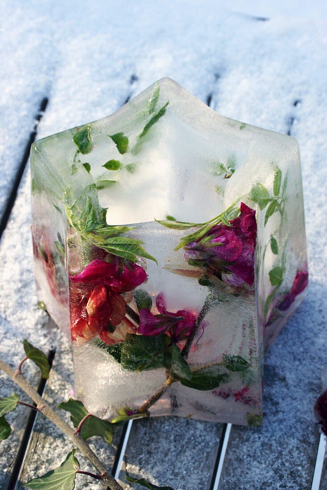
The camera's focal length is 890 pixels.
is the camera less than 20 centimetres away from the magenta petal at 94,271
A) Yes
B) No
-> B) No
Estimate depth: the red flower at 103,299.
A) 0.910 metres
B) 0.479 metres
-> B) 0.479 metres
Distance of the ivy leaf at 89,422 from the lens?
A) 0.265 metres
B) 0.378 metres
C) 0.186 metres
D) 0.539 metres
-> D) 0.539 metres
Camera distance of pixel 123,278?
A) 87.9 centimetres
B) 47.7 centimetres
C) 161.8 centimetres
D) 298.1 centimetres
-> B) 47.7 centimetres
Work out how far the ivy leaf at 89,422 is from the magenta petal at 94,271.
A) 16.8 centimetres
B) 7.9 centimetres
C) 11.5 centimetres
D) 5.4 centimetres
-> C) 11.5 centimetres
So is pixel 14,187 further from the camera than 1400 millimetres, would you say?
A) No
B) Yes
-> A) No
